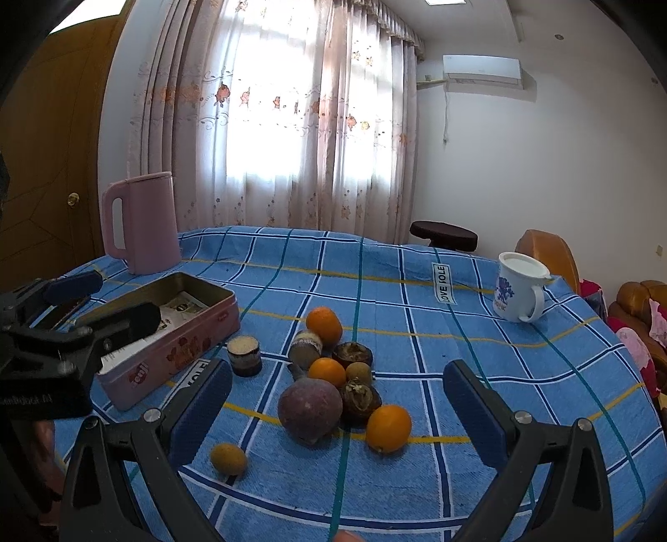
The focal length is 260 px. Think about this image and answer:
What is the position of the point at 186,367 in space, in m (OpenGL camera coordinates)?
(-0.163, -0.088, -0.233)

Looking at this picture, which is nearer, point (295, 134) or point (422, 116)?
point (295, 134)

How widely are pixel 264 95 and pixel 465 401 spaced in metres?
1.48

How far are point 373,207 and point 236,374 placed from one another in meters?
2.07

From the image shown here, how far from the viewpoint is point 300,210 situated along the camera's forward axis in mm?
1508

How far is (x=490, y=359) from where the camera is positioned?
0.877 ft

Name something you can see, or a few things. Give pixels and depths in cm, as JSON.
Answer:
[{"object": "big dull-purple round fruit", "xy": [309, 411], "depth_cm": 16.0}, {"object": "blue checked tablecloth", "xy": [480, 355], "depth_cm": 27.6}, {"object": "pink rectangular metal tin", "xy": [175, 334], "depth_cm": 21.8}, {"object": "small yellow-brown oval fruit", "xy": [228, 459], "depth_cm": 13.4}]

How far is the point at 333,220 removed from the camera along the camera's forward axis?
1.75m

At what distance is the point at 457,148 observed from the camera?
6.657 feet

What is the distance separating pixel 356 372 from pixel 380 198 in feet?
6.84

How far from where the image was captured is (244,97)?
95.9 cm

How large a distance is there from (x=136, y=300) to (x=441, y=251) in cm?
54.4

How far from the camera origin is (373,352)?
282mm

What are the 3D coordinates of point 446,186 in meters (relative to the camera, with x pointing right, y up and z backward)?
(1.087, 0.991, -2.234)

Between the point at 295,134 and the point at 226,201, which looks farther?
the point at 295,134

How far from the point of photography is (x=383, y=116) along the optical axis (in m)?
1.78

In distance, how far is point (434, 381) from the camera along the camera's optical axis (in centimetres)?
23.8

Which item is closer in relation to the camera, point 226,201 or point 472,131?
point 226,201
